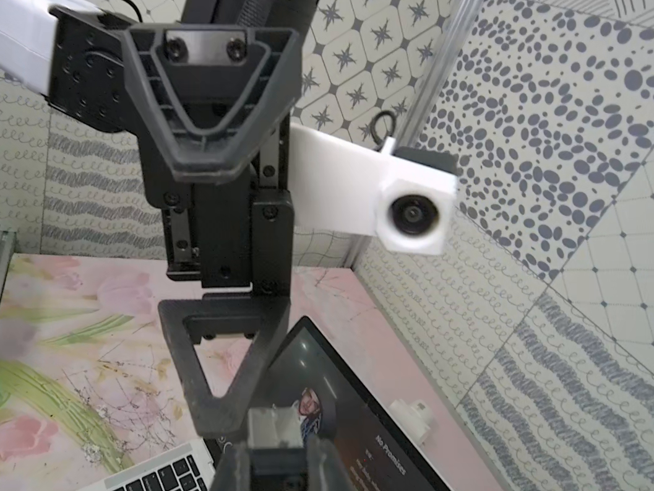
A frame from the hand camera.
camera to the wireless mouse receiver at pixel (275, 430) distance pls
A) 0.10 meters B) 0.05 meters
Answer:
A) 0.10 meters
camera to pixel (573, 57) distance pls
A) 1.30 meters B) 0.67 meters
Answer:
B) 0.67 meters
camera to pixel (22, 239) distance pls
A) 0.68 meters B) 0.32 meters
Answer:
A) 0.68 meters
camera to pixel (344, 152) distance pls
A) 0.10 meters B) 0.20 meters C) 0.05 meters D) 0.02 meters
Answer:
B) 0.20 meters
